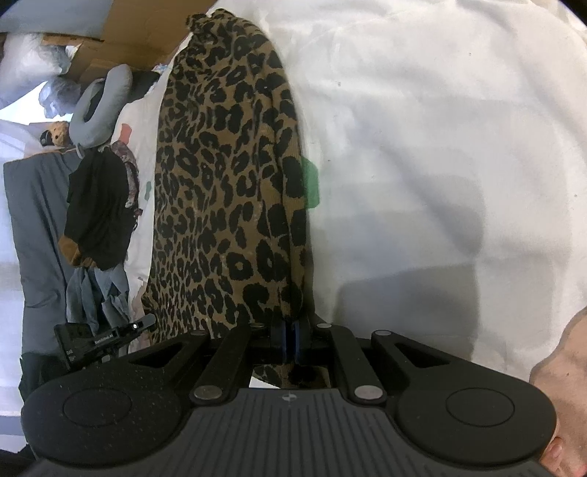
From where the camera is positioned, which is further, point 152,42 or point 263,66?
point 152,42

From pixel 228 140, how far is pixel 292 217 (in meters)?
0.111

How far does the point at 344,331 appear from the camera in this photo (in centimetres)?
9.5

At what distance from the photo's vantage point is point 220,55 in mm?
218

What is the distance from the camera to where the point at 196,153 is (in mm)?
256

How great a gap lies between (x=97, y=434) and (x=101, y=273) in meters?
0.714

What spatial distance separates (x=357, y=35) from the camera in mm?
129

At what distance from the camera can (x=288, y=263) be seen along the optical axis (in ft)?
0.513

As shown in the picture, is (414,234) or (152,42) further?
(152,42)

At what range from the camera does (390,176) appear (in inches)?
4.68

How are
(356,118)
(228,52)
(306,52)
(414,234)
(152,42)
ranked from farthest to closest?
(152,42), (228,52), (306,52), (356,118), (414,234)

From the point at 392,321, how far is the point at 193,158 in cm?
24.0

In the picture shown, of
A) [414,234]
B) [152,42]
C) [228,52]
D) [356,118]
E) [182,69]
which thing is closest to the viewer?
[414,234]

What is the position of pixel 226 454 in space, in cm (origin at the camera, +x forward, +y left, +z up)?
(3.6, 1.1, -3.6)

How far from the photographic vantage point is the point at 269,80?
17.4 centimetres

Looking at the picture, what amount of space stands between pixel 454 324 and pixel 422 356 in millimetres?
36

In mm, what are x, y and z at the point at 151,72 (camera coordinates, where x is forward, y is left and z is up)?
(571, 379, 479)

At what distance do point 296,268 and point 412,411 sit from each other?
0.371 feet

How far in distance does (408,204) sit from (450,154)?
30 mm

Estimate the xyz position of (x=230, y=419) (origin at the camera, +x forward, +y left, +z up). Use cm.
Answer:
(4.5, 1.1, -3.5)

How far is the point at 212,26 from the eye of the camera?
20.8 centimetres

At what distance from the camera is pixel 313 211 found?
15.4 cm

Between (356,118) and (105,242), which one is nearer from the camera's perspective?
(356,118)
